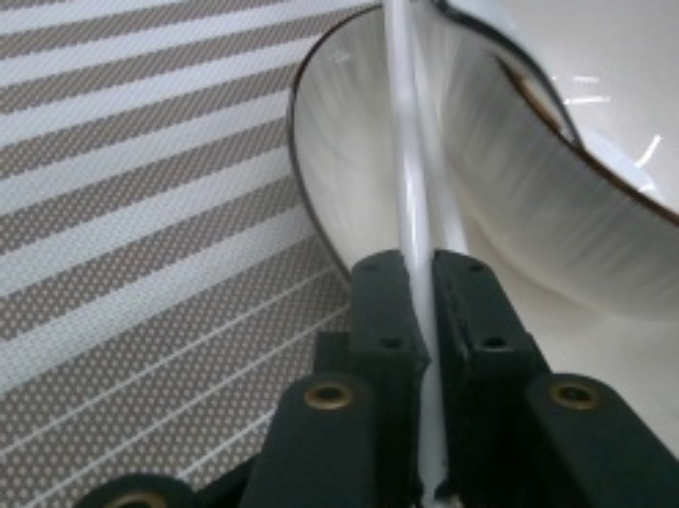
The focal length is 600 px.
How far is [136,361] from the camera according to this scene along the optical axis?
0.475 ft

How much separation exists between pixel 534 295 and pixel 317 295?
0.068m

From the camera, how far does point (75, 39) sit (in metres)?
0.203

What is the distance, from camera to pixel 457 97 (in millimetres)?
144

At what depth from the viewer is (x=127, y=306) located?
0.152 meters

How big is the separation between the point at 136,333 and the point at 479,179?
0.092 meters

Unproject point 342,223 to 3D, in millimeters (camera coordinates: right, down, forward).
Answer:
(1, -8, 169)

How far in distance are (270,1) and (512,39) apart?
0.161 meters

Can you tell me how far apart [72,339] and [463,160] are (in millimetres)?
104

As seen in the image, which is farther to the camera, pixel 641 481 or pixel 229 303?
pixel 229 303

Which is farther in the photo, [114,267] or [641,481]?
[114,267]

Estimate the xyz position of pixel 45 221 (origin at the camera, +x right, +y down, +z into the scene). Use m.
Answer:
(-0.078, -0.009, 0.160)

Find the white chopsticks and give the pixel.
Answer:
(410,182)

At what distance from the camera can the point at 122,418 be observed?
13.6cm

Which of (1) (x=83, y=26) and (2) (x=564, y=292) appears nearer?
(2) (x=564, y=292)

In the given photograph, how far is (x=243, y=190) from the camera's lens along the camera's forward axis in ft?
0.604

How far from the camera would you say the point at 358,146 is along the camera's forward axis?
19.5 centimetres

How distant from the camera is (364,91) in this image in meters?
0.202
